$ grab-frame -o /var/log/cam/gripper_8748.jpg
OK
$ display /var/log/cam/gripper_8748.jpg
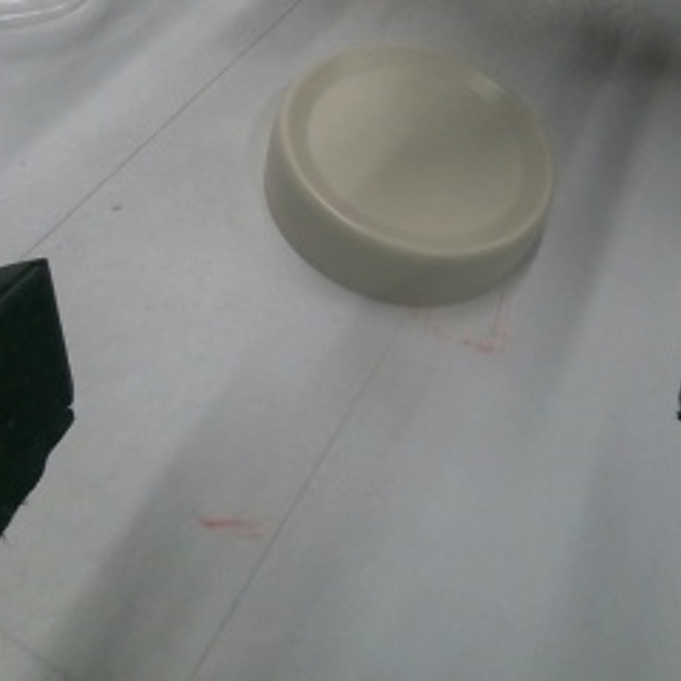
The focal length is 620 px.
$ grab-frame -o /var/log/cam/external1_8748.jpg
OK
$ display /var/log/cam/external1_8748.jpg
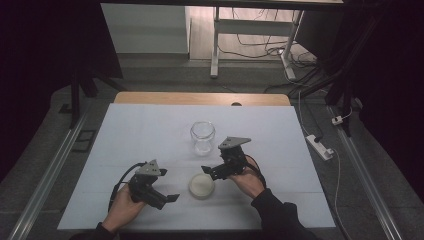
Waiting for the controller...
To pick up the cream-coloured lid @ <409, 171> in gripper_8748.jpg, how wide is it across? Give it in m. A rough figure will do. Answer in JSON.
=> {"value_m": 0.08}
